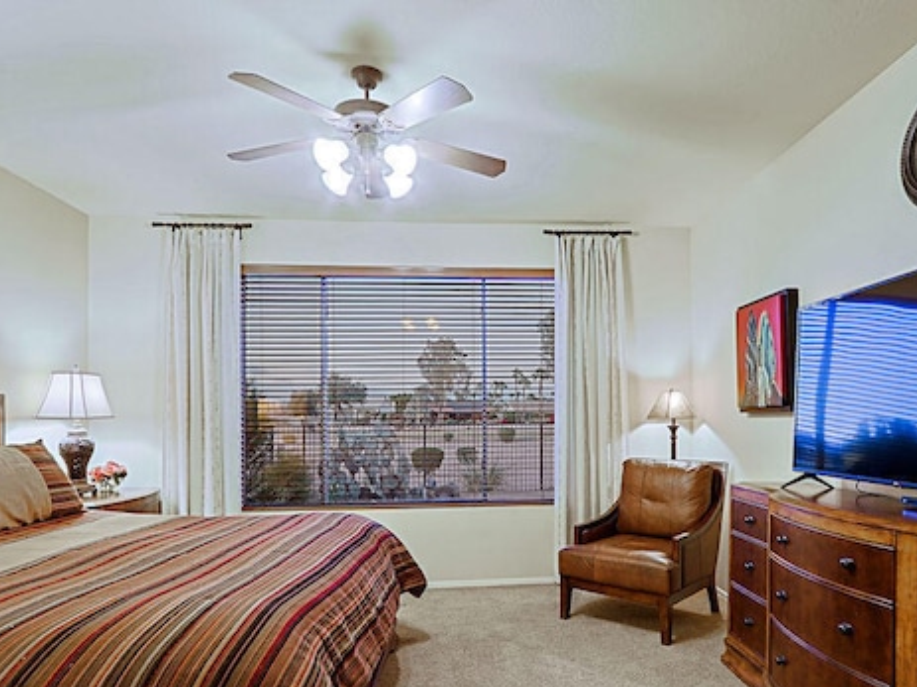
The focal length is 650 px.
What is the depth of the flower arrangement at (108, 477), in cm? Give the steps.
Endpoints: (88, 476), (127, 476)
True span ≈ 24.1 cm
Span in the image = 127 - 88 = 39 px
Depth = focal length * true span / span in the image = 650 * 24.1 / 39 = 401.7 cm
